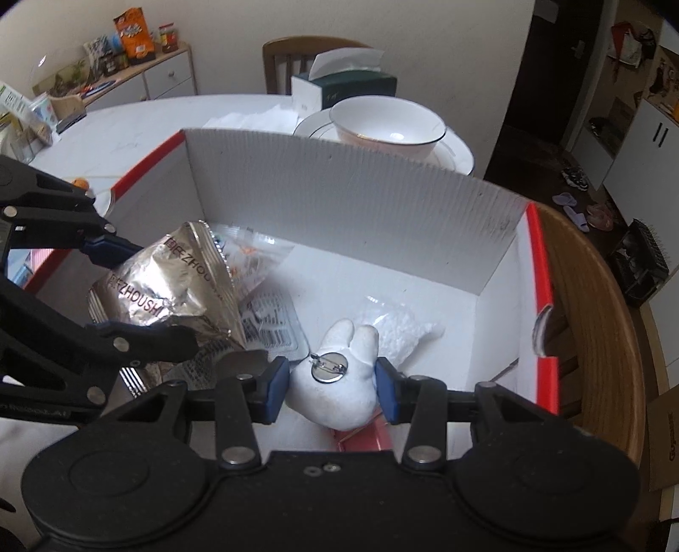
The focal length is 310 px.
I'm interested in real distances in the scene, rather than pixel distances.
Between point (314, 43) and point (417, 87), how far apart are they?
40.9 cm

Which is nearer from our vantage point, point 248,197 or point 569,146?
point 248,197

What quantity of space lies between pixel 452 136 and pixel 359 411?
1.148ft

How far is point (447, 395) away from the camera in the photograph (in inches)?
3.42

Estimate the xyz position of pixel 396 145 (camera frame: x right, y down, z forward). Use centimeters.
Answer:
(5.4, -12.3, 24.5)

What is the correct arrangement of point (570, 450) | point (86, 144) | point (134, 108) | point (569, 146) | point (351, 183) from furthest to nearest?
point (569, 146)
point (134, 108)
point (86, 144)
point (351, 183)
point (570, 450)

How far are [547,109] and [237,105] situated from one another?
109.03 inches

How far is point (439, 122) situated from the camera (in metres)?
0.278

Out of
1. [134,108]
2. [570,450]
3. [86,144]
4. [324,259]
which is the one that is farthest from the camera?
[134,108]

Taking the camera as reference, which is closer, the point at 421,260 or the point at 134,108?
the point at 421,260

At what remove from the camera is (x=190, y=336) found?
143mm

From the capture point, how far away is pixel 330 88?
0.372m

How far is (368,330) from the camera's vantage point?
0.487 ft

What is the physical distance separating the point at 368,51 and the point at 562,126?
2784 millimetres

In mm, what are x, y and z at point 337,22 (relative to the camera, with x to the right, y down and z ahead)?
(19, -944, 817)

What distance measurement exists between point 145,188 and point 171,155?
38 millimetres

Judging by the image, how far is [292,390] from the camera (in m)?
0.133

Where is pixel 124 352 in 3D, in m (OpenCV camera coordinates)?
(-0.083, 0.025, 0.105)

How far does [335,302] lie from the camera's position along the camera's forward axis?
0.252 metres

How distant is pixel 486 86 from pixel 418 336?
1.135 m

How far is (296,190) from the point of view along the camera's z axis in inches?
9.45

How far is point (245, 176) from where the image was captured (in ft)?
0.798

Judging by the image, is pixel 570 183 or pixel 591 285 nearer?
pixel 591 285
